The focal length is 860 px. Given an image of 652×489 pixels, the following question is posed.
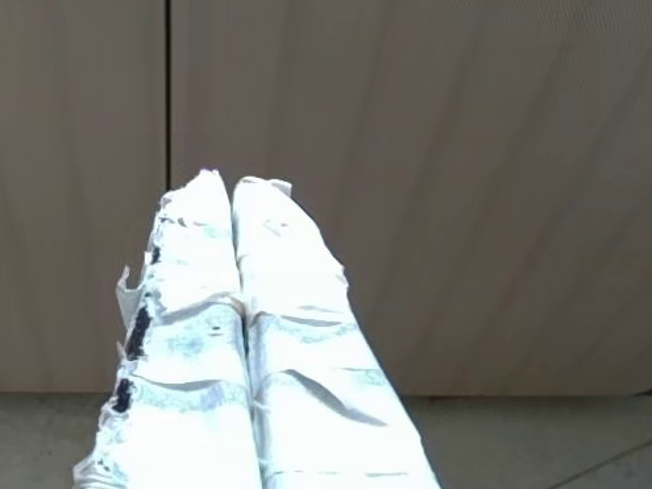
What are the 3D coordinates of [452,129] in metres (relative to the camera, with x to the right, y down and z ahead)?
(0.066, -0.063, 0.498)

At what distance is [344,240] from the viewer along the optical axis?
1.895 ft

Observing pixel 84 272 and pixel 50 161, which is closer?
pixel 50 161

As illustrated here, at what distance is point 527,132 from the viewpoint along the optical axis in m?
0.507

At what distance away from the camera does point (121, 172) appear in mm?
496

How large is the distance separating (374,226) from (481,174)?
0.073 metres

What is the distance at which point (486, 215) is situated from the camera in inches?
22.43

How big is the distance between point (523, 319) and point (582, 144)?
0.657ft

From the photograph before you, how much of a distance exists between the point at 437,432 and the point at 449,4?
489 millimetres

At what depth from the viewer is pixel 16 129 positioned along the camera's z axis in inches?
17.93

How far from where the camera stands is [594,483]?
0.816 metres

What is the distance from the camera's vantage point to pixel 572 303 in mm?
673

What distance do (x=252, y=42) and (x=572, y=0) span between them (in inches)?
5.88

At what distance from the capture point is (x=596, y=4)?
0.436 metres

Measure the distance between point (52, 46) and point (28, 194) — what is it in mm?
122

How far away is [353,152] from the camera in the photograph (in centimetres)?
50.4

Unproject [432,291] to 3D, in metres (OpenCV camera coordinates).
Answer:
(0.072, 0.034, 0.643)

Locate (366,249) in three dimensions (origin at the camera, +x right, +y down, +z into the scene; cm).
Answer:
(2.4, 0.3, 58.9)

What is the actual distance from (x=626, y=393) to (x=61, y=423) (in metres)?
0.500
